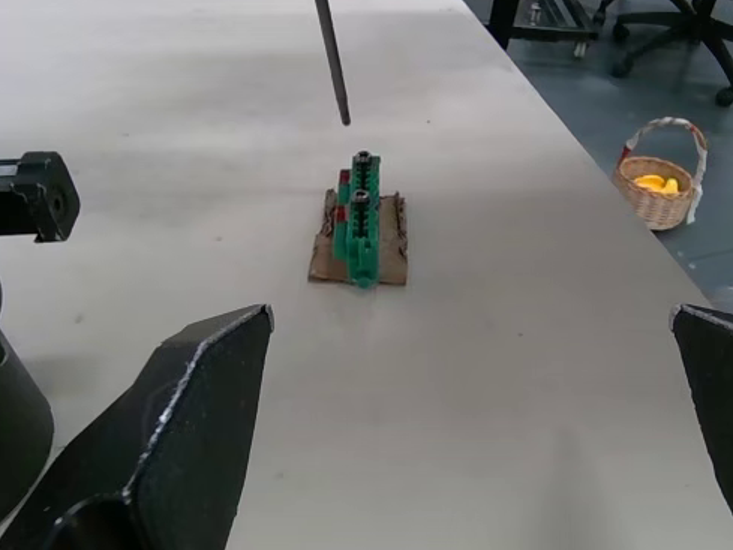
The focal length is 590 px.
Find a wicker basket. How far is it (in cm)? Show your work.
Location: (661, 210)
Edges: (618, 165), (701, 180)
Apparent size = √((701 − 618)² + (180 − 165)²) = 84 px
True size ≈ 18.3 cm
Distance = focal length × true size ÷ apparent size = 590 × 18.3 ÷ 84 = 128.5 cm
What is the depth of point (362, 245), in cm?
15.3
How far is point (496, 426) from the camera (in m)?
0.131
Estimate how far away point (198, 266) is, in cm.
16.5
